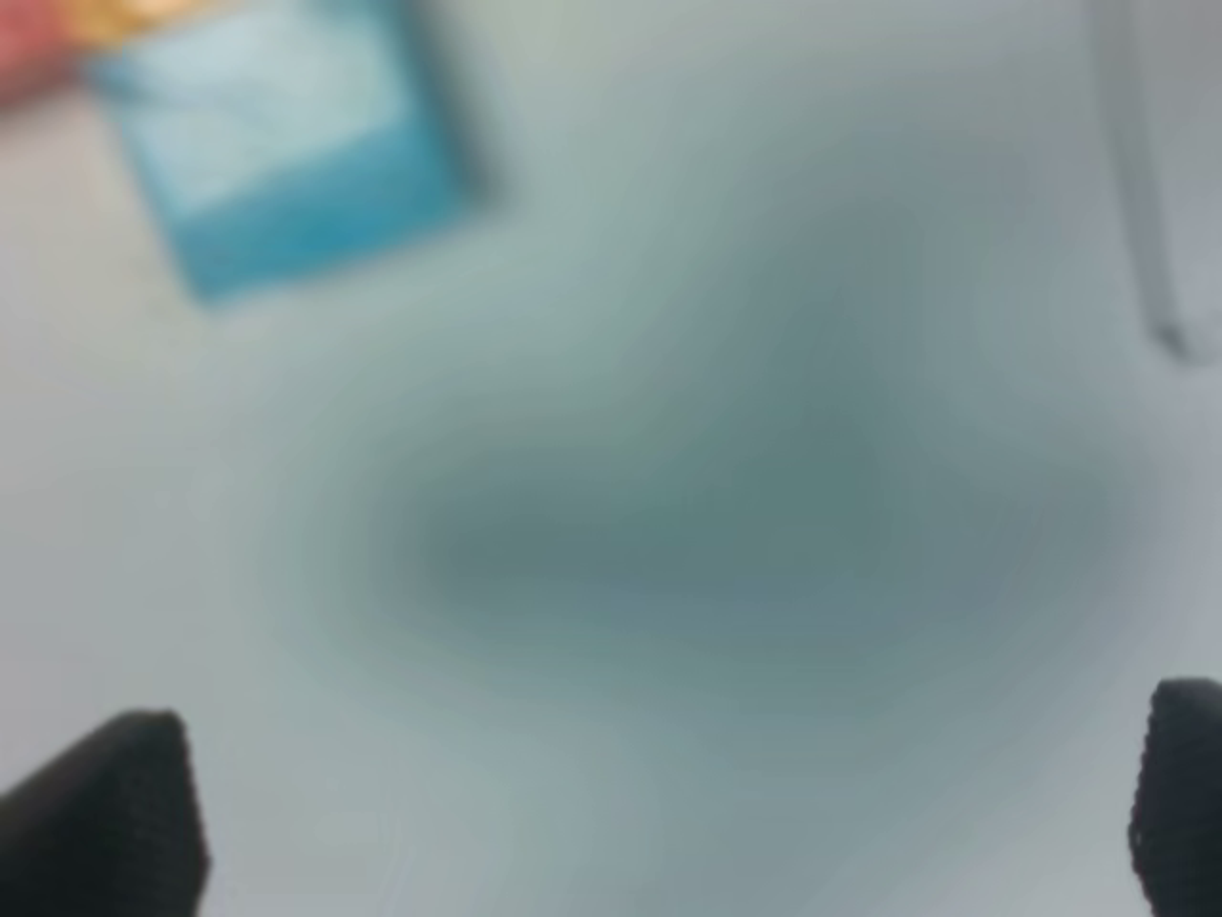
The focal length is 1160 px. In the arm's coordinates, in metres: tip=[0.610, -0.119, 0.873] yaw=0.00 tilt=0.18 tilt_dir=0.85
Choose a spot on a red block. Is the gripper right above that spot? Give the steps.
Red block: pixel (35, 52)
Spot straight below the gripper: (543, 477)
Gap right in the image ≈ -0.074 m
Gap up in the image ≈ 0.071 m
Image right, in the arm's axes = (cos(yaw), sin(yaw)) = (cos(0.00), sin(0.00)) = (1.000, 0.000)
Image up, in the arm's axes = (-sin(yaw), cos(yaw)) = (0.000, 1.000)
Move = gap right * image right + gap up * image up = -0.074 * (1.000, 0.000) + 0.071 * (0.000, 1.000) = (-0.074, 0.071) m
Target = tip + move = (0.610, -0.119) + (-0.074, 0.071) = (0.536, -0.048) m
Distance to move = sqrt((-0.074)^2 + 0.071^2) = 0.103 m
Lined up (within 0.02 m)? 0.103 >= 0.02, so no
